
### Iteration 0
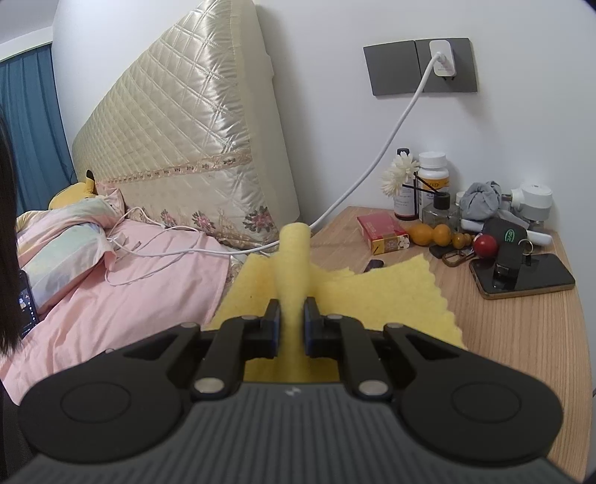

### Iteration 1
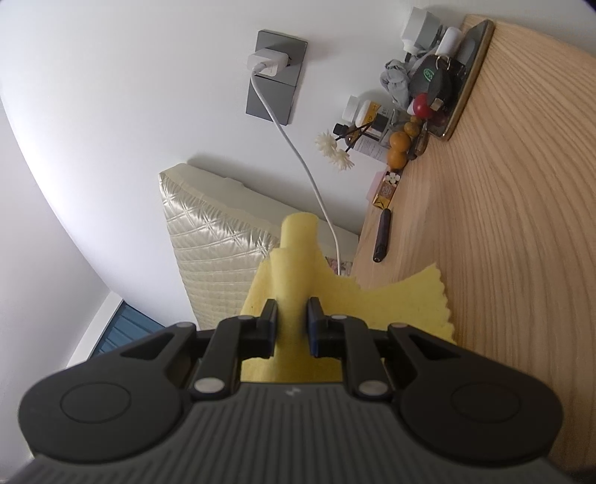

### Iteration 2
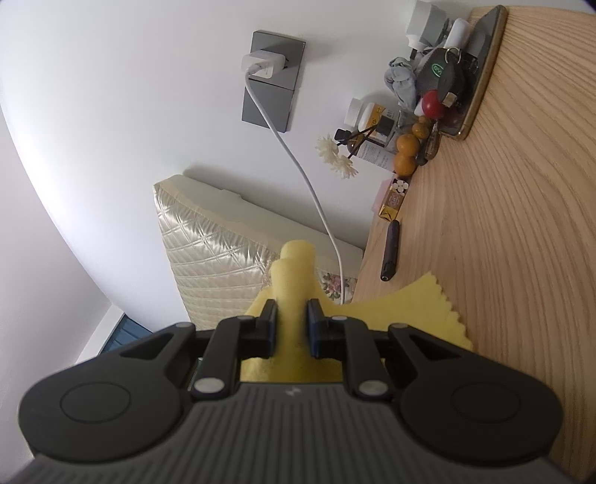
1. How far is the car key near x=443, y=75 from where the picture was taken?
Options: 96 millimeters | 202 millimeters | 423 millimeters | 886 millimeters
202 millimeters
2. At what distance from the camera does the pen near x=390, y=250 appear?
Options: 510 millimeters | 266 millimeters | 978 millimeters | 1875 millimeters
266 millimeters
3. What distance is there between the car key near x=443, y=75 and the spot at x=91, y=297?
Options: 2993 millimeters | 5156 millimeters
2993 millimeters
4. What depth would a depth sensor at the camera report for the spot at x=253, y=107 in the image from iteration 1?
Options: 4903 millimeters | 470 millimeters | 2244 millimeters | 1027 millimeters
470 millimeters
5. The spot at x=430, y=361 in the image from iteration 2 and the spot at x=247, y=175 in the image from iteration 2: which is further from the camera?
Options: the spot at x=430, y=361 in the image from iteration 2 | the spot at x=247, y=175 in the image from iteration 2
the spot at x=247, y=175 in the image from iteration 2
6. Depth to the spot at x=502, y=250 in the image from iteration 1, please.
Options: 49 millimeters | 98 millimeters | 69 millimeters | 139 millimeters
98 millimeters
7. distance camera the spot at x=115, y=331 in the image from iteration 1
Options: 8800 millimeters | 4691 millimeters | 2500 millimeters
2500 millimeters
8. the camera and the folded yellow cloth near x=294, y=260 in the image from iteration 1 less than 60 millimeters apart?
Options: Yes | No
No
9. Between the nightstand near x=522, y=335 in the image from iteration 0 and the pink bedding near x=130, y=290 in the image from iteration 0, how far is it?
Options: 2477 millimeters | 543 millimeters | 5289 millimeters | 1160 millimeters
543 millimeters
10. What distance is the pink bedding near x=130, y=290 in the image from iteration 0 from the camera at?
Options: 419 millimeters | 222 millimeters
419 millimeters
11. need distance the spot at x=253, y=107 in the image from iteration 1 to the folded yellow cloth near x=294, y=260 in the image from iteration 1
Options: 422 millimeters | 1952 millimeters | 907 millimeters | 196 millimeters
422 millimeters
